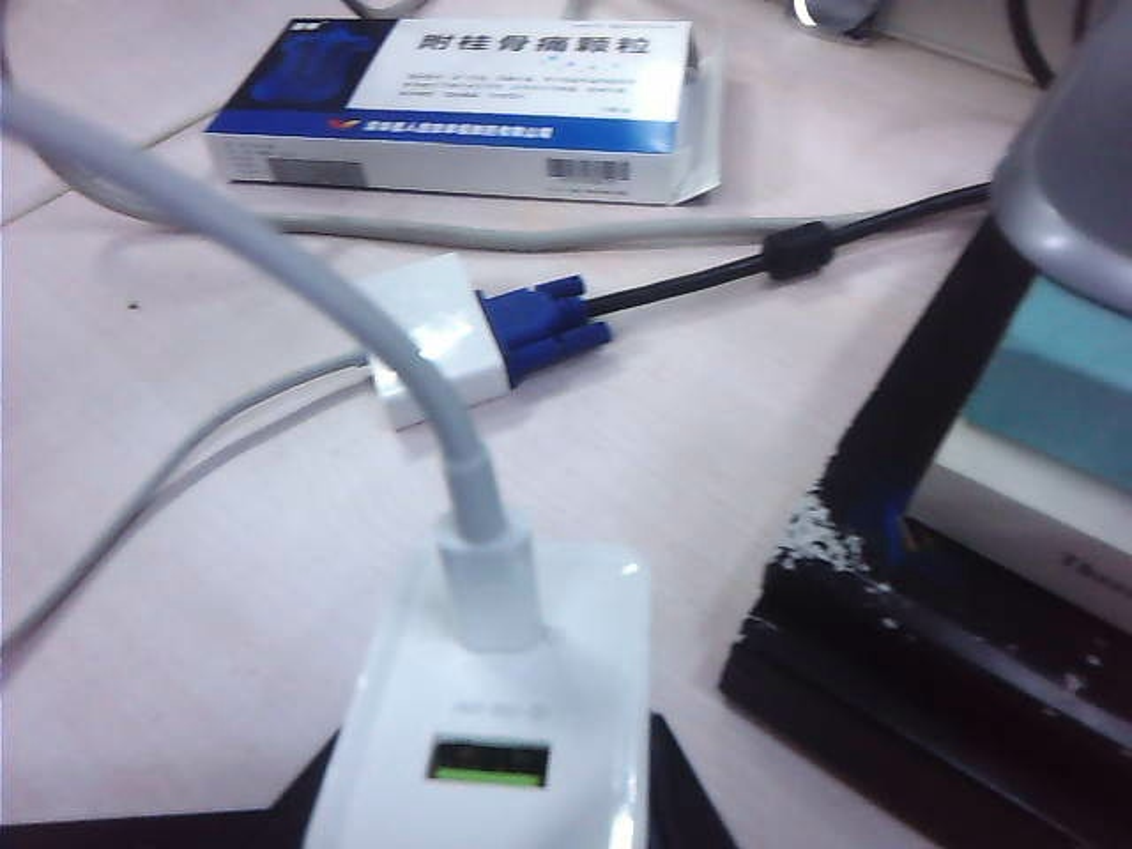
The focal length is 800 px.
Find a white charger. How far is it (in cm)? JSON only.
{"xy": [487, 745], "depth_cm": 8.1}
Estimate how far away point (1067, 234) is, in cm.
13.8
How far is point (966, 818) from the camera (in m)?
0.16
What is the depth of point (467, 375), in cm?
24.6
